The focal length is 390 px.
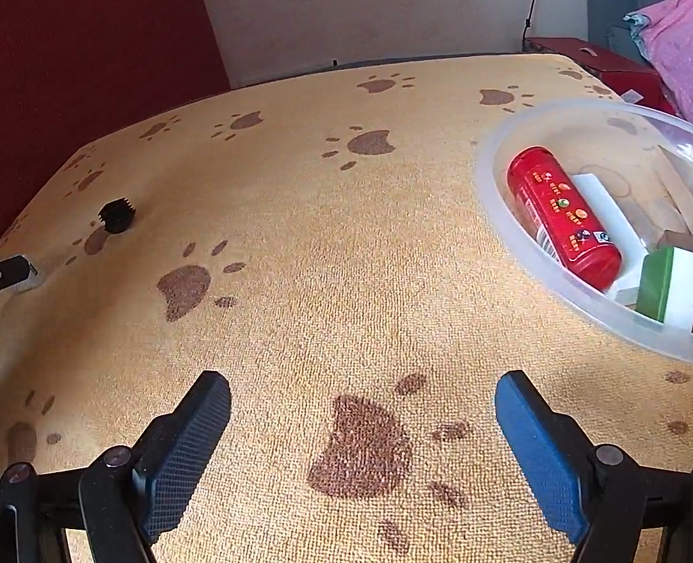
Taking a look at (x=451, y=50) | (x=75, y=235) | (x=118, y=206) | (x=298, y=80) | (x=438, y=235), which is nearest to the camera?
(x=438, y=235)

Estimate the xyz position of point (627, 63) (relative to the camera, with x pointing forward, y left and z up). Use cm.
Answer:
(92.7, -94.1, 73.4)

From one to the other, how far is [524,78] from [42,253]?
54.3 cm

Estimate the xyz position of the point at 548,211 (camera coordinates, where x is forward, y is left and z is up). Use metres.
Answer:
(0.170, -0.097, 0.033)

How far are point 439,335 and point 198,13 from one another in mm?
1554

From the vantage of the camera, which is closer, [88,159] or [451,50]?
[88,159]

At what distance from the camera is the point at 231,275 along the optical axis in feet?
0.74

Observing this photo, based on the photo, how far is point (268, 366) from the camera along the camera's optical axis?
0.18m

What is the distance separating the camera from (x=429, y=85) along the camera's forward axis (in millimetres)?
372

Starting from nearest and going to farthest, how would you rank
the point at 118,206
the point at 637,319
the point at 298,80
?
the point at 637,319 → the point at 118,206 → the point at 298,80

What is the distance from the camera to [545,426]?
0.08 meters

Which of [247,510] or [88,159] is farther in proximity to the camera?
[88,159]

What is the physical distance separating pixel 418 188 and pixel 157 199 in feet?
0.74

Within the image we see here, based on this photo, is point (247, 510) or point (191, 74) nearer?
point (247, 510)

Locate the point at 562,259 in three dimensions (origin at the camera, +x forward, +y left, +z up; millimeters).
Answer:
(155, -95, 9)

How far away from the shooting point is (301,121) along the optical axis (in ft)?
1.18

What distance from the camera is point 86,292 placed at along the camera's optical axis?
9.81 inches

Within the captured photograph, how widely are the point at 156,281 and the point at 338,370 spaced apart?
0.474 feet

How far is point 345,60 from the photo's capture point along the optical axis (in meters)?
1.42

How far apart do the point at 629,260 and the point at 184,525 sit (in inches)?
9.20

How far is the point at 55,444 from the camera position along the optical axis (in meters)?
0.17

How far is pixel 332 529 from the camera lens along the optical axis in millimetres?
124

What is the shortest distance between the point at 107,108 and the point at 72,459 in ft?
2.61
